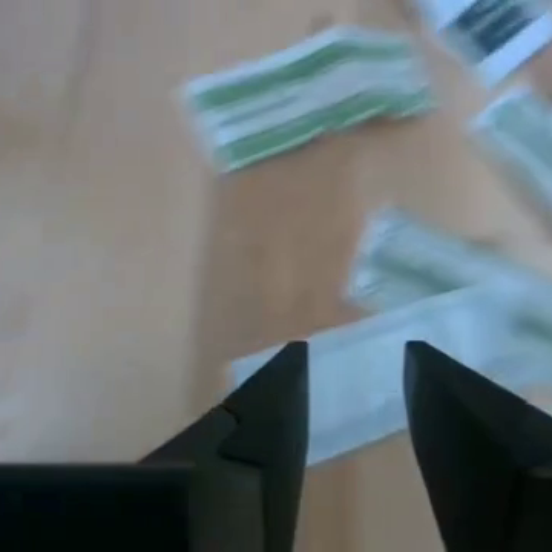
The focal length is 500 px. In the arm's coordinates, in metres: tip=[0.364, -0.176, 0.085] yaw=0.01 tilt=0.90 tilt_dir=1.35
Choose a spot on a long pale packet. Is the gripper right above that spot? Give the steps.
Long pale packet: pixel (361, 381)
Going straight down, the gripper lands at: (317, 408)
Error right in the picture ≈ 0.013 m
Error up in the picture ≈ 0.008 m
Picture right, in the arm's axes = (cos(yaw), sin(yaw)) = (cos(0.01), sin(0.01)) = (1.000, 0.010)
Picture up, in the arm's axes = (-sin(yaw), cos(yaw)) = (-0.010, 1.000)
Move = error right · picture right + error up · picture up = 0.013 · (1.000, 0.010) + 0.008 · (-0.010, 1.000) = (0.013, 0.008) m
New position = tip + move = (0.364, -0.176) + (0.013, 0.008) = (0.377, -0.168) m
Distance to move = √(0.013² + 0.008²) = 0.015 m
Lined up (within 0.02 m)? 0.015 < 0.02, so yes
